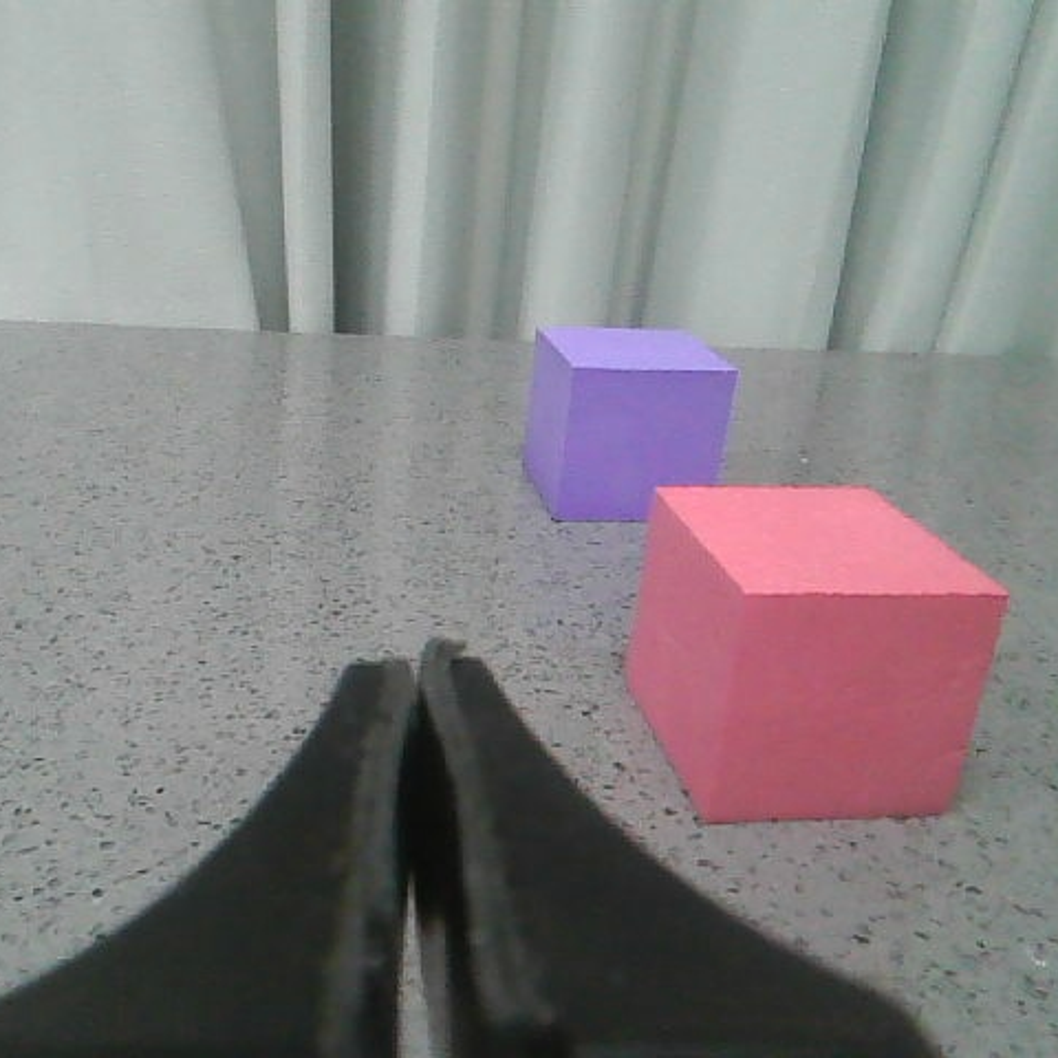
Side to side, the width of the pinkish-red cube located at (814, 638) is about 3 in.
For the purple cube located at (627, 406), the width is 3 in.
